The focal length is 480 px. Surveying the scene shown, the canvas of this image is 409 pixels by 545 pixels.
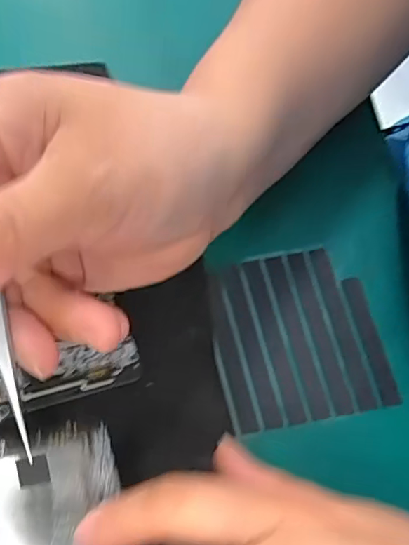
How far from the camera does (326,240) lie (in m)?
0.29

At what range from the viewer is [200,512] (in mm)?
137

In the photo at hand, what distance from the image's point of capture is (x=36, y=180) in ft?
0.46

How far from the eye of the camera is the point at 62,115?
152 millimetres

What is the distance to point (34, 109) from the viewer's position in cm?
15.1

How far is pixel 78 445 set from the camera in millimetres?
178

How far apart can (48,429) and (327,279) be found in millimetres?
174

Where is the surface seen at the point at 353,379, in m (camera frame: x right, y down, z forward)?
(0.074, 0.057, 0.260)

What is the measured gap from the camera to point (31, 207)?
0.443ft

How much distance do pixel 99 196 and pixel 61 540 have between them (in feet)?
0.40

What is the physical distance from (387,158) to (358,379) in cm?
12.9

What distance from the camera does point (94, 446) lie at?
18.0cm

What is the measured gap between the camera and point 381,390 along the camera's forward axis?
0.26m

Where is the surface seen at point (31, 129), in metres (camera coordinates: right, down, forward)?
(-0.052, -0.040, 0.151)

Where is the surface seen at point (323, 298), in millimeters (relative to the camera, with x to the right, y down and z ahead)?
(60, 18, 280)
